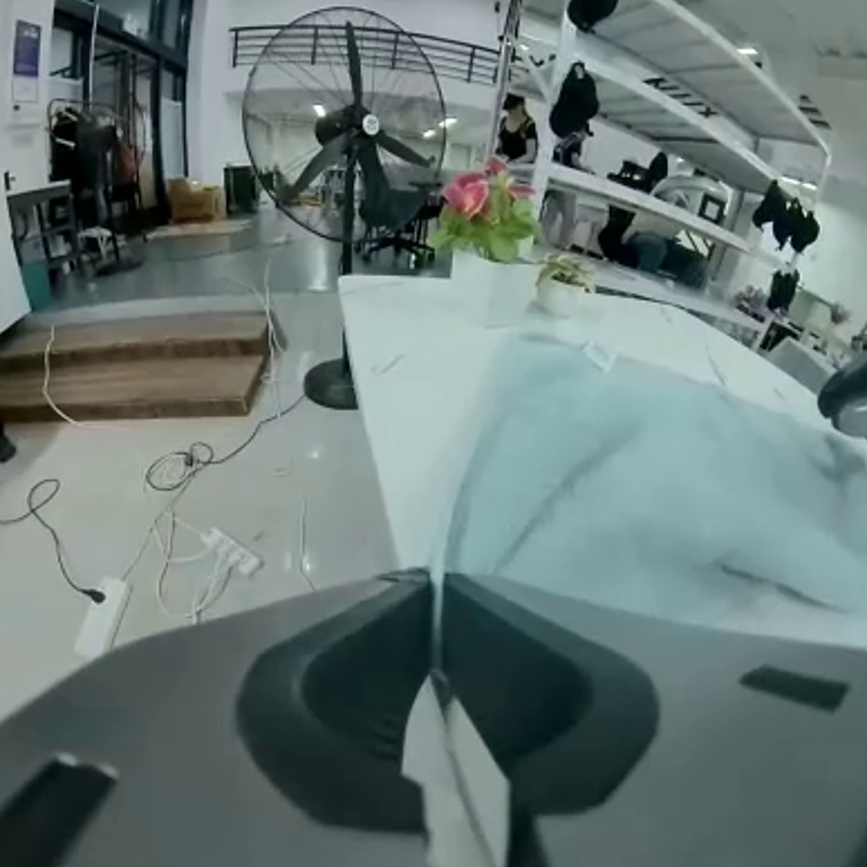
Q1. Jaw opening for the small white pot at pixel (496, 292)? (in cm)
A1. around 7.7 cm

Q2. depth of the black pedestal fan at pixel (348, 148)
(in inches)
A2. around 36.3 in

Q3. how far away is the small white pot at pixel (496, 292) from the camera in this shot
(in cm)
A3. around 30.5 cm

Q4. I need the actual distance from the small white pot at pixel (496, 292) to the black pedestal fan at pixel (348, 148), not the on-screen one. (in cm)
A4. around 102.6 cm

